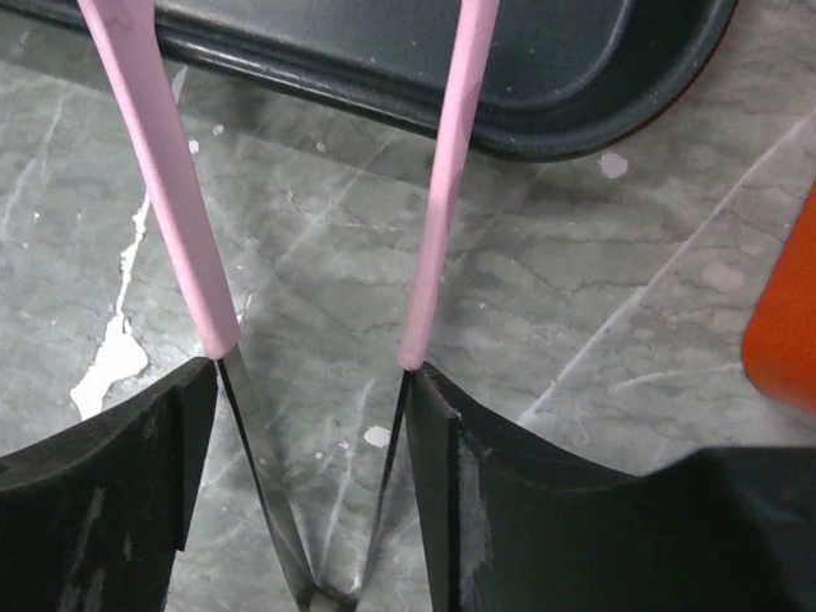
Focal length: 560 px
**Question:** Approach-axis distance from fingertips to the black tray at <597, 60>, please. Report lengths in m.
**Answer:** 0.053

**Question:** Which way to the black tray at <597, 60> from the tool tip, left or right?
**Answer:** right

